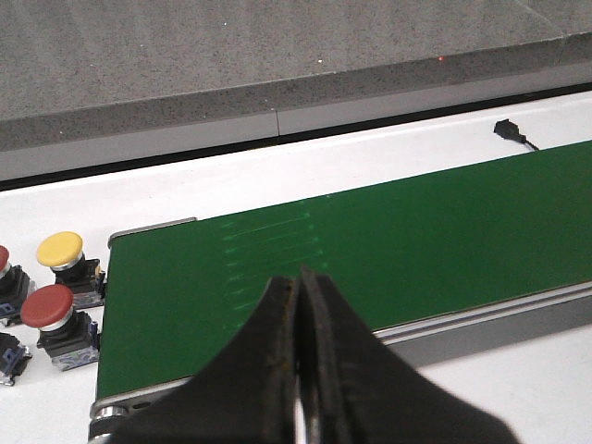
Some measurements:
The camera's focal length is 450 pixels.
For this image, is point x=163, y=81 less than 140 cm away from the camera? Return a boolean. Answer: True
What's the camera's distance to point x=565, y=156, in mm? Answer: It's about 444 mm away.
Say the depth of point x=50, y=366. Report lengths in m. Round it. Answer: Close to 0.39 m.
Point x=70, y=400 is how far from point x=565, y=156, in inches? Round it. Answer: Roughly 20 in in a straight line.
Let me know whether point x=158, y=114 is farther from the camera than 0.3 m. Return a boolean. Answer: True
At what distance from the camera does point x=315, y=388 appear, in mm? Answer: Estimated at 89 mm.
